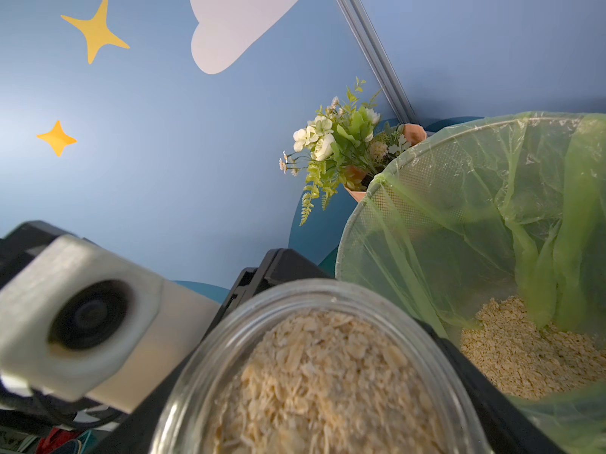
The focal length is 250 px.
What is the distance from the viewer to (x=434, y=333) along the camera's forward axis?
8.7 centimetres

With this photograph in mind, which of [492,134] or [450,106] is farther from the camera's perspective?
[450,106]

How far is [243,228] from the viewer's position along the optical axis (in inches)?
27.51

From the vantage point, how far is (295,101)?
0.61 m

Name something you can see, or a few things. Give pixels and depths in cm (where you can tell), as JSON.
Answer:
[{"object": "green plastic bag", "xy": [415, 168], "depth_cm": 31.0}, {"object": "lidless clear glass jar", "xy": [203, 354]}]

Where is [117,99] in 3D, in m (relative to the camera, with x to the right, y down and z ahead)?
(-0.368, -0.238, 0.513)

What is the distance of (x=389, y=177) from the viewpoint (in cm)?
31.6

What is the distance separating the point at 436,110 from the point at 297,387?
2.271ft

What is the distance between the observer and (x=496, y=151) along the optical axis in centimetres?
25.6

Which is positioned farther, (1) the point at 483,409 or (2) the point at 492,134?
(2) the point at 492,134

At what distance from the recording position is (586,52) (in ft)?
0.99

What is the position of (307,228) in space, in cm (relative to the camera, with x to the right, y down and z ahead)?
(1.7, 0.1, 73.8)

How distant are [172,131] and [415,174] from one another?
511 millimetres

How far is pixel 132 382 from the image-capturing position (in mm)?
97

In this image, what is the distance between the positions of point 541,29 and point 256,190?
0.59 meters

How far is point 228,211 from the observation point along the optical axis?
2.198 feet

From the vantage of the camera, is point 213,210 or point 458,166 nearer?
point 458,166

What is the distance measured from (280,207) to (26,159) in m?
0.52
